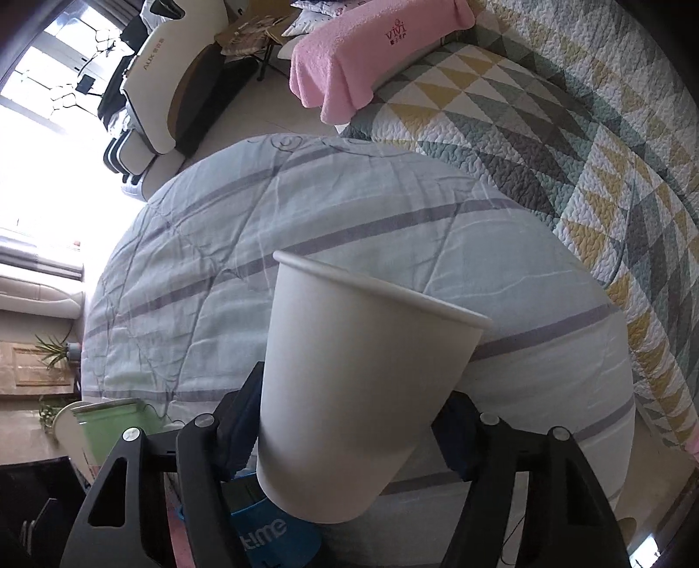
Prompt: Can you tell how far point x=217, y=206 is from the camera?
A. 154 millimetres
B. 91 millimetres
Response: A

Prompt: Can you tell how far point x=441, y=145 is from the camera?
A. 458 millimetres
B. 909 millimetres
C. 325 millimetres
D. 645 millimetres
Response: A

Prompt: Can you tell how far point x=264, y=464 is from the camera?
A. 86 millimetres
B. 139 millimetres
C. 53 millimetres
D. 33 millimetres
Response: A

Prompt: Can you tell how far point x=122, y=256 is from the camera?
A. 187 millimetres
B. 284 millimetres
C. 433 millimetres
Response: A

